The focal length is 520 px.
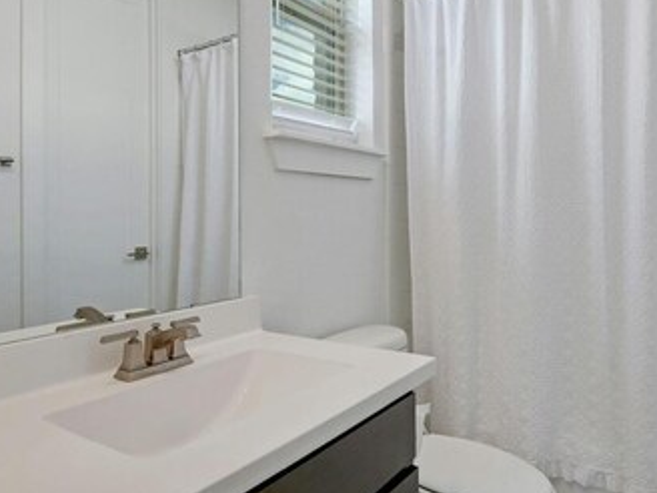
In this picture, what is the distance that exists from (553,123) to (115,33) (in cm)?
131

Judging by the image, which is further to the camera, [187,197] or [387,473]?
[187,197]

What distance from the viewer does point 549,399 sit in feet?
5.52

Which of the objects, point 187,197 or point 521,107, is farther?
point 521,107

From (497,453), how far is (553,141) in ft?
3.21

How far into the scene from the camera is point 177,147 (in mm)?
1135

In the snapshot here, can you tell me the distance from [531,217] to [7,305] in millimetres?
1444

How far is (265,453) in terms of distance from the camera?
2.11 feet

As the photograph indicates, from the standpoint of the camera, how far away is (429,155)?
1.86 metres

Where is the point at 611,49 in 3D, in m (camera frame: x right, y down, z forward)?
(0.88, -0.61, 1.52)

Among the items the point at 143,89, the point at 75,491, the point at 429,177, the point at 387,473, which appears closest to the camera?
the point at 75,491

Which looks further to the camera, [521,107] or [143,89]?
[521,107]

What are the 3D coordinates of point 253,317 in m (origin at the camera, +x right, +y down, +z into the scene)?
(-0.18, 0.17, 1.30)

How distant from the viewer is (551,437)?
5.56 feet

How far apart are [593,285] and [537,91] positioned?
0.65 meters

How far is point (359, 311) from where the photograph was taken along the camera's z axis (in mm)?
1771

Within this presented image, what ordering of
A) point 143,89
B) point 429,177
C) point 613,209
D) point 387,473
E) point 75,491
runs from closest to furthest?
point 75,491
point 387,473
point 143,89
point 613,209
point 429,177

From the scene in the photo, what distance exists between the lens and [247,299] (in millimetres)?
1294

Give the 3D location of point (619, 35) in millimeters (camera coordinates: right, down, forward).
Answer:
(905, -655, 1515)

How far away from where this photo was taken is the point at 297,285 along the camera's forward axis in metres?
1.49

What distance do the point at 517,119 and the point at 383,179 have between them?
0.51m

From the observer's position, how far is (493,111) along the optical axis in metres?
1.75

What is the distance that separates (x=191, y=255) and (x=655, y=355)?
136 centimetres
